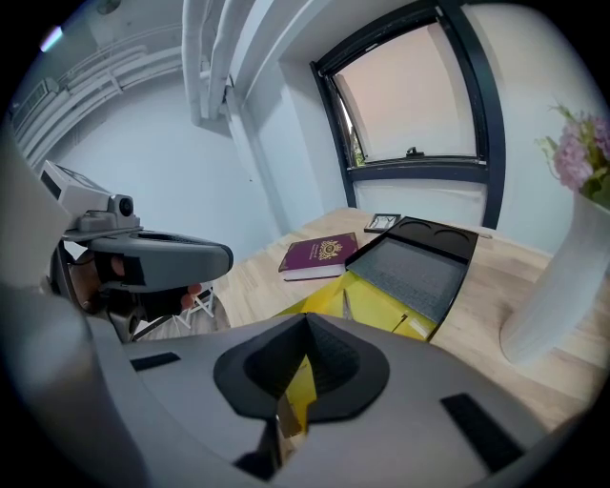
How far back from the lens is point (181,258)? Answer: 75mm
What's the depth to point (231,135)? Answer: 1329mm
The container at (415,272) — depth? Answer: 222mm
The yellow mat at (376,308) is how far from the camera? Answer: 249mm
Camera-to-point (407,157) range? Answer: 751mm
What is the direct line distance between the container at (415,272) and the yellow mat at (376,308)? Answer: 99mm
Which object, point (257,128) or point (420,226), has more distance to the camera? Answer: point (257,128)
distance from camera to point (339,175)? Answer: 1005mm
